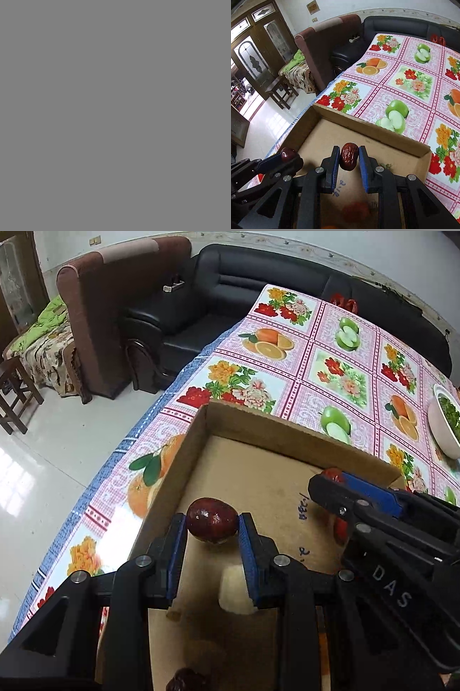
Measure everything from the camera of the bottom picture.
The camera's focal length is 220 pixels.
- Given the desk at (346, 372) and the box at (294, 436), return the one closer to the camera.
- The box.
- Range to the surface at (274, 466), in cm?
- 18.8 cm.
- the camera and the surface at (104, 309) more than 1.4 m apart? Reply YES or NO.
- NO.
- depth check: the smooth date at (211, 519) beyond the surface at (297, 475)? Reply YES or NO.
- NO.
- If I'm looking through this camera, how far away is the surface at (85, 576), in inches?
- 2.4 in.
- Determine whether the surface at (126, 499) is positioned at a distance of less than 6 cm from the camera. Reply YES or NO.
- NO.
